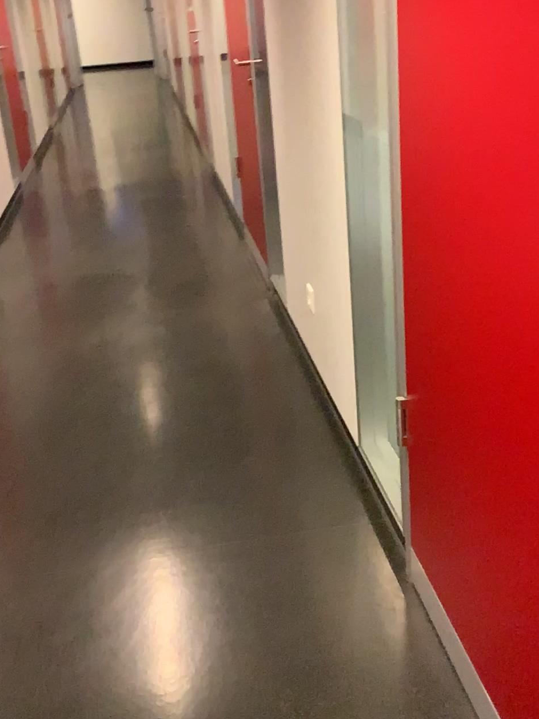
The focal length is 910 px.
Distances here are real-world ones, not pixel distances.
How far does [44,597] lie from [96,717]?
1.53 ft

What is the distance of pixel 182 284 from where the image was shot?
181 inches

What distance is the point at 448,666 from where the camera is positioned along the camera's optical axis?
77.1 inches

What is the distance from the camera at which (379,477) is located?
2.55 meters

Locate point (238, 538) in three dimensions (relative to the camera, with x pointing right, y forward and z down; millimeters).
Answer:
(-85, 2499, 484)

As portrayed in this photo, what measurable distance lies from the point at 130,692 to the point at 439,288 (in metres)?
1.08

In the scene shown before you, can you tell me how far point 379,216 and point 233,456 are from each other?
3.36 feet

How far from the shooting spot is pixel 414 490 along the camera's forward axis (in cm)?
209

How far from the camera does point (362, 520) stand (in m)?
2.53

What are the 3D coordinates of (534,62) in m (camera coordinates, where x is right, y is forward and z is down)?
(0.34, 1.16, -0.38)

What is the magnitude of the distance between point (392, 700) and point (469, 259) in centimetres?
95

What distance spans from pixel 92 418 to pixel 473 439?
1.92m

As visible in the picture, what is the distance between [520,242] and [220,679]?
3.94 ft

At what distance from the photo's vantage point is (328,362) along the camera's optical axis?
2835 millimetres

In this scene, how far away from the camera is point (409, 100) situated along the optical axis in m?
1.72

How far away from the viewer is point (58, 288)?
185 inches

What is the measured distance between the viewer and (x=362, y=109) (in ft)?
7.37

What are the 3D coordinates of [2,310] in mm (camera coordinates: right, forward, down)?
(-1312, 4460, -241)
